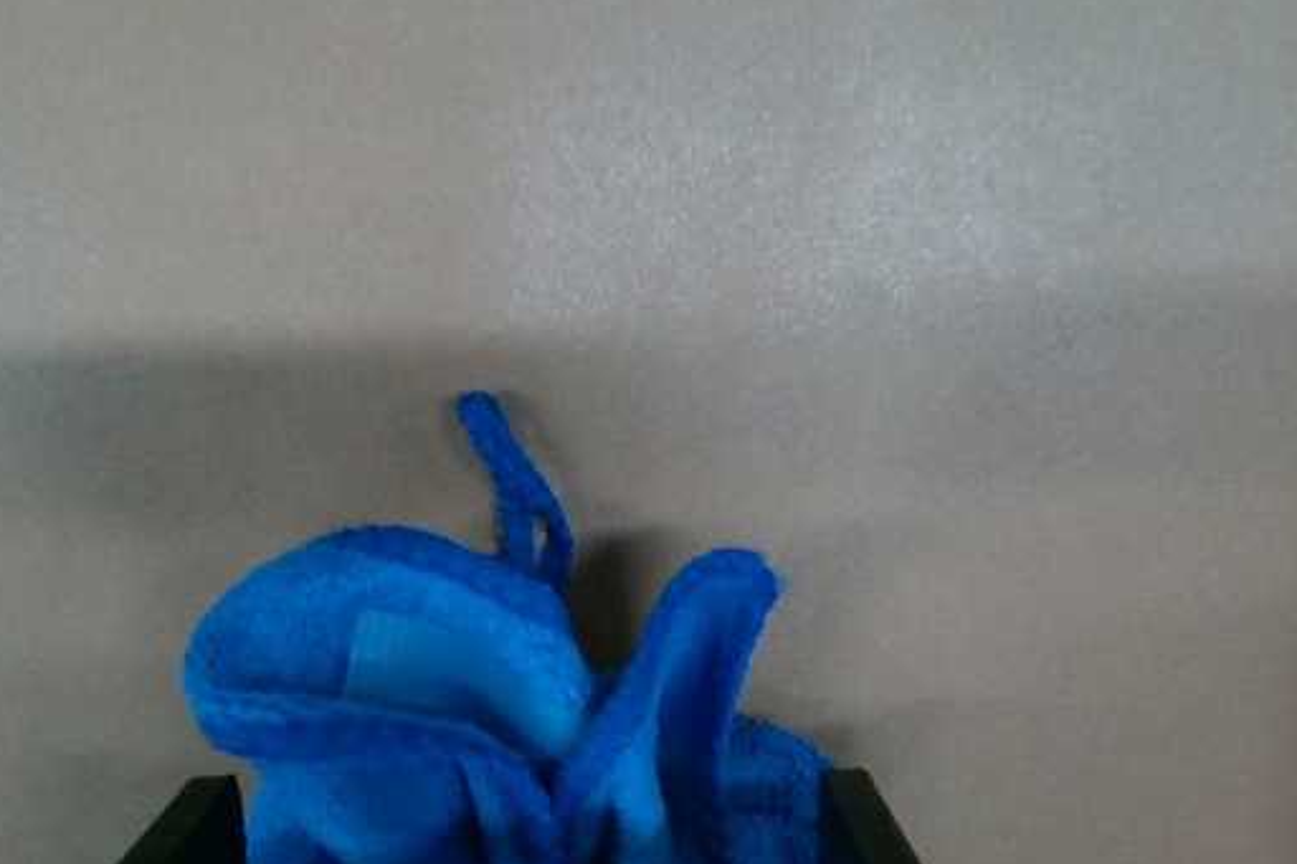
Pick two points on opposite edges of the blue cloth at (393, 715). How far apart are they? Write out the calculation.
Actual size ≈ 7.3 cm
Edges: (196, 715), (735, 715)
Size in pixels = 735 - 196 = 539 px
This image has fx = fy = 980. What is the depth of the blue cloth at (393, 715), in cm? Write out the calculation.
Depth = focal length · actual size / size in pixels = 980 · 7.3 / 539 = 13.3 cm
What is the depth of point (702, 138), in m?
0.155
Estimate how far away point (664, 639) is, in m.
0.132
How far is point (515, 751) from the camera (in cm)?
12.7
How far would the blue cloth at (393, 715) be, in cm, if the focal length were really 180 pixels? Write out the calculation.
Depth = focal length · actual size / size in pixels = 180 · 7.3 / 539 = 2.4 cm
